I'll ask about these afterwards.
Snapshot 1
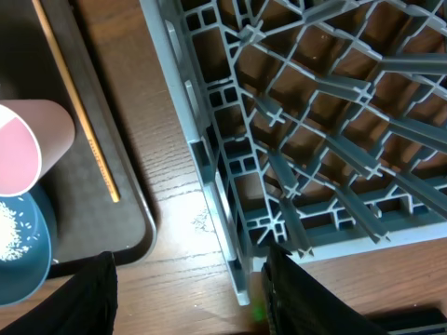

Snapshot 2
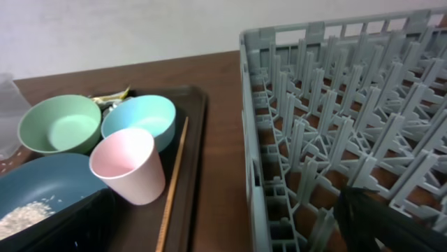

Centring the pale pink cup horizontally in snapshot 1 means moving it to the right.
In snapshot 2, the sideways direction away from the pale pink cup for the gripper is right.
